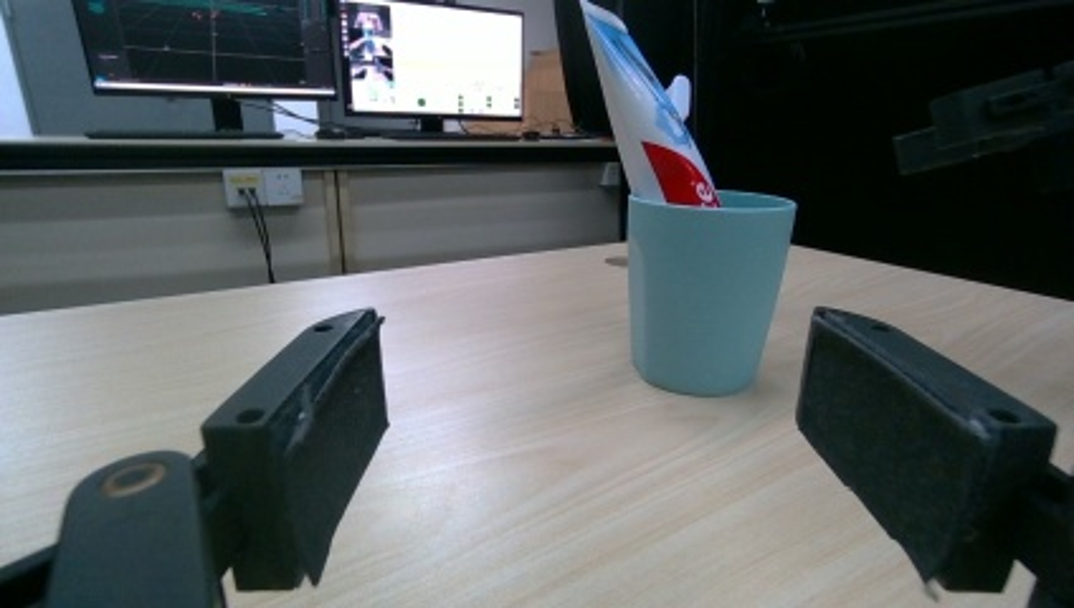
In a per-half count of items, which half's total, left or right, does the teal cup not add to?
left

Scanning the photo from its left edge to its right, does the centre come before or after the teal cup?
before

